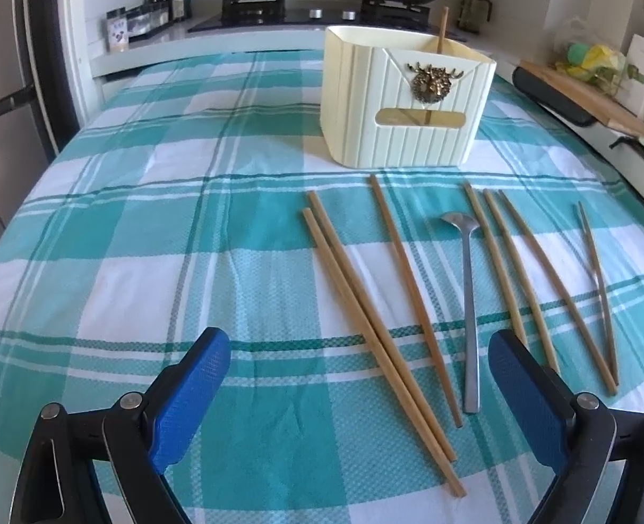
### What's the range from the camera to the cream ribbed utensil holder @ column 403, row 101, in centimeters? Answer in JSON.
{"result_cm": 26.4}

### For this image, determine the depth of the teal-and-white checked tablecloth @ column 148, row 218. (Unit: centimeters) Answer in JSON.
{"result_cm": 26.1}

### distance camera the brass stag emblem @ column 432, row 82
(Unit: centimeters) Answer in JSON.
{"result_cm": 24.8}

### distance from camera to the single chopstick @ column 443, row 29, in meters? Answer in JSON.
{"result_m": 0.311}

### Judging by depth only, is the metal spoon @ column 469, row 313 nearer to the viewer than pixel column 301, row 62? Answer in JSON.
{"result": true}

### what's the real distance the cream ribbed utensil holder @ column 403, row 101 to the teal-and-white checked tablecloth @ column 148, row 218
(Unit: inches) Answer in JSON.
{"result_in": 9.9}

